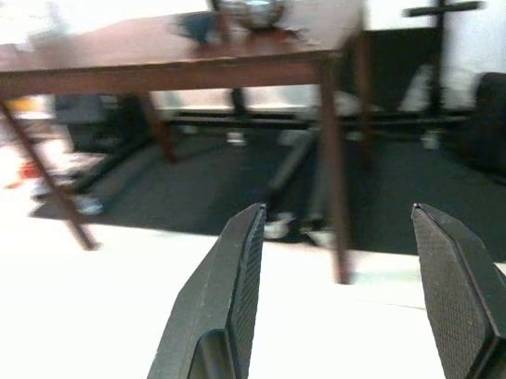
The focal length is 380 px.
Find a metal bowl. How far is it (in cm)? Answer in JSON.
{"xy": [254, 13], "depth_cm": 89.6}
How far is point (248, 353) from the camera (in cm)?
8.0
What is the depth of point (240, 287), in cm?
7.5
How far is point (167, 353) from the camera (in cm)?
6.6
